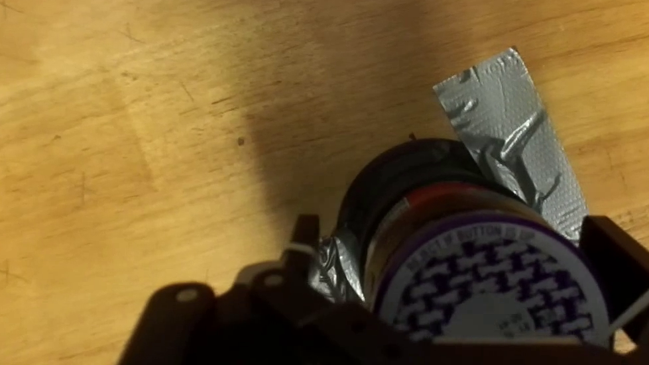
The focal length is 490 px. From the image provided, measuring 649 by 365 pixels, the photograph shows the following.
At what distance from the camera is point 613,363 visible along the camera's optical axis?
0.086 m

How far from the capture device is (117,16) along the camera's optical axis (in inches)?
9.98

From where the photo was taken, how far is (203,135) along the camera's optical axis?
26.1cm

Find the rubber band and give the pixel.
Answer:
(640, 304)

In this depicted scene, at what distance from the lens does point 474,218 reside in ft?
0.423

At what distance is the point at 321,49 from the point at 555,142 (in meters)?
0.131

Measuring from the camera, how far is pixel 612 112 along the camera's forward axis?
0.241 m

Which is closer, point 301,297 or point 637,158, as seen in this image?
point 301,297

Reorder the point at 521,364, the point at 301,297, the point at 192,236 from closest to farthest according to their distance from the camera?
the point at 521,364 → the point at 301,297 → the point at 192,236

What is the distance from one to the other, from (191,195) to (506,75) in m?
0.177

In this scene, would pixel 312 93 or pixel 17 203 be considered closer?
pixel 312 93

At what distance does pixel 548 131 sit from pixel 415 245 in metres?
0.153

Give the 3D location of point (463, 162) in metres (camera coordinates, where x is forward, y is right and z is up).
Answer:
(0.241, 0.070, 0.010)

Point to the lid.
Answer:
[495, 280]

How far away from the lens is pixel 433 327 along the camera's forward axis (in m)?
0.131

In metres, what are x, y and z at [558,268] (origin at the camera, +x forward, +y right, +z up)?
(0.127, 0.062, -0.023)

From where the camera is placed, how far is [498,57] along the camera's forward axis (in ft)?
0.789

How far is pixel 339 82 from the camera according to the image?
0.250 metres

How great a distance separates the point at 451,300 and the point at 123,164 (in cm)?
20.1
